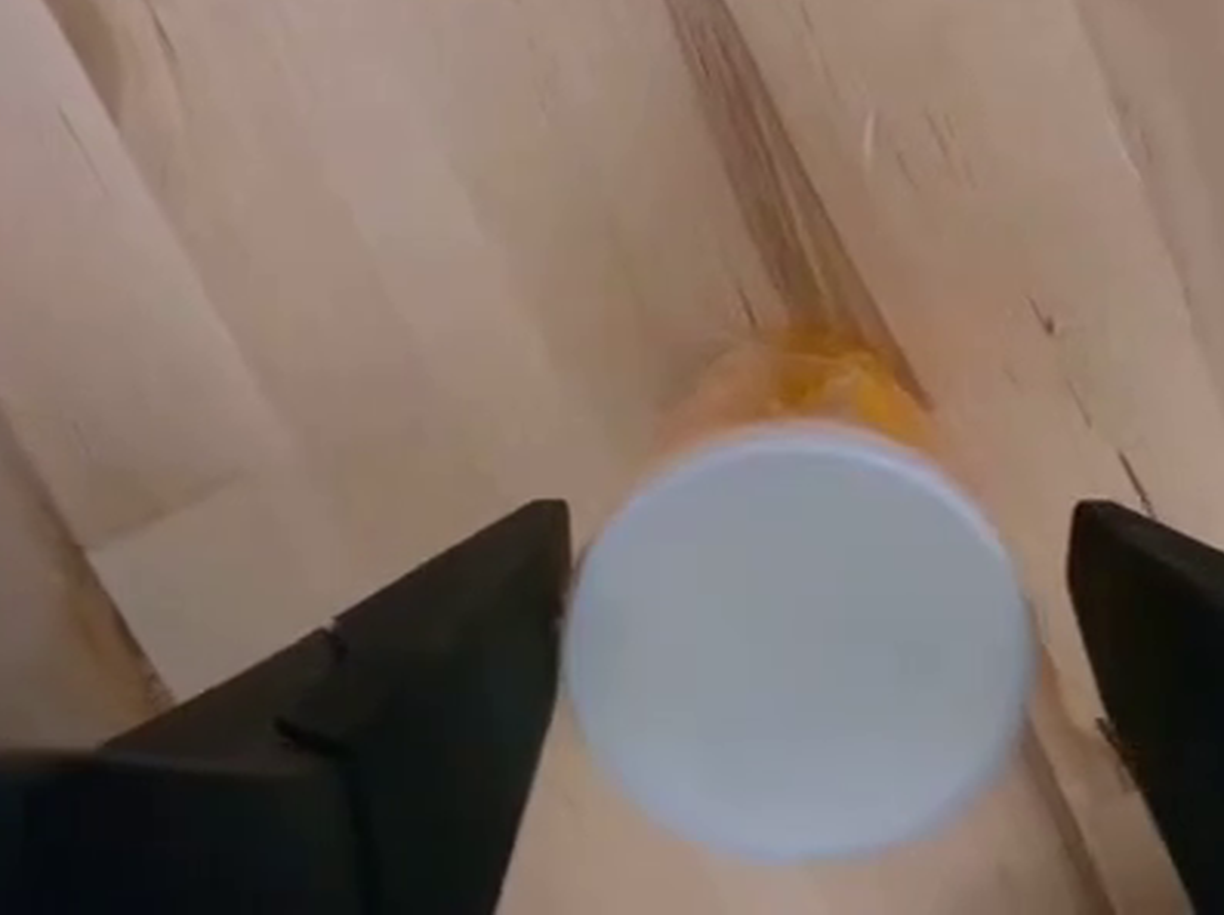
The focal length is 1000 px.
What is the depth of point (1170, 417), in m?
0.152
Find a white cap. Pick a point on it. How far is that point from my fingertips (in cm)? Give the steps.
Where the fingertips would meet: pixel (835, 535), depth ≈ 10.9 cm
White cap: pixel (796, 651), depth ≈ 8.9 cm
Forward = object depth − fingertip depth = 8.9 − 10.9 = -2.0 cm
Right of the fingertips ≈ -0.5 cm
Down from the fingertips ≈ 0.7 cm
Total distance = √(forward² + right² + down²) = √((-2.0)² + (-0.5)² + 0.7²) = 2.2 cm
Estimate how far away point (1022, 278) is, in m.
0.149
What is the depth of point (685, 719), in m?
0.092
